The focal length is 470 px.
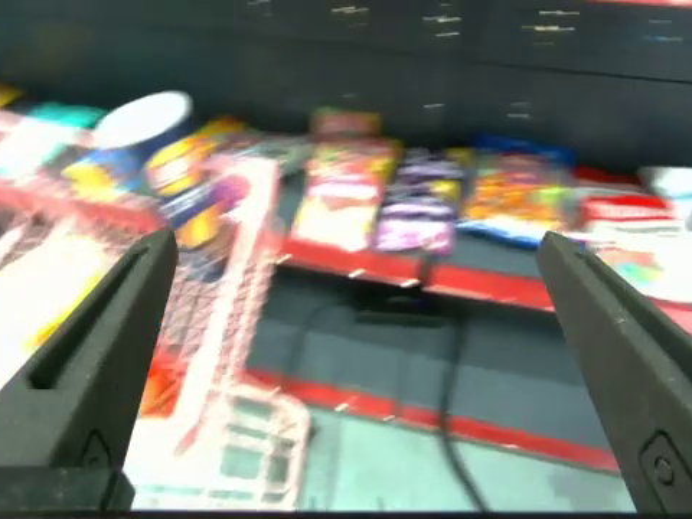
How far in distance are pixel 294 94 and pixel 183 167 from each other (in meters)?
0.504

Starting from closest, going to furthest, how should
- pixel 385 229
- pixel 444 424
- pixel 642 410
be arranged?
pixel 642 410, pixel 385 229, pixel 444 424

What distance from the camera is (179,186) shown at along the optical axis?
0.435m

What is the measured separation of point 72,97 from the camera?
0.995 m

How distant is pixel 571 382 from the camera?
102.0 cm

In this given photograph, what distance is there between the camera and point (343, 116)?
885 millimetres

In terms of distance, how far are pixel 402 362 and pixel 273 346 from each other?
29.3 centimetres

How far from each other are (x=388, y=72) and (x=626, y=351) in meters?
0.795

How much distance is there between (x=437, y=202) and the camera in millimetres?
759

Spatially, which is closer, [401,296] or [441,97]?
[441,97]

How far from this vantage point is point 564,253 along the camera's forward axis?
0.109 meters

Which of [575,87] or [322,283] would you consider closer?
[575,87]

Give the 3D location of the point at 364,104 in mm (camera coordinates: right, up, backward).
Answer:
(32, 285, -860)

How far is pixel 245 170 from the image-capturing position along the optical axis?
1.598 feet

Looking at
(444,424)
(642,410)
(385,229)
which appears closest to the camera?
(642,410)

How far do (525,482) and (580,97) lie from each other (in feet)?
2.445

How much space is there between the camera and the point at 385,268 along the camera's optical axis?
0.713 metres

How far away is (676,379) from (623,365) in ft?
0.033

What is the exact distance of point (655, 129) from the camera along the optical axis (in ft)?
2.584

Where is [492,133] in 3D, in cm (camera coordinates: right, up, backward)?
(26.2, 22.7, -85.2)

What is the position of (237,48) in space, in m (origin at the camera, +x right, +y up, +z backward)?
(-0.195, 0.378, -0.828)

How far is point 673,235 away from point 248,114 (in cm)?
75.2

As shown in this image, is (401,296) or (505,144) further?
(401,296)
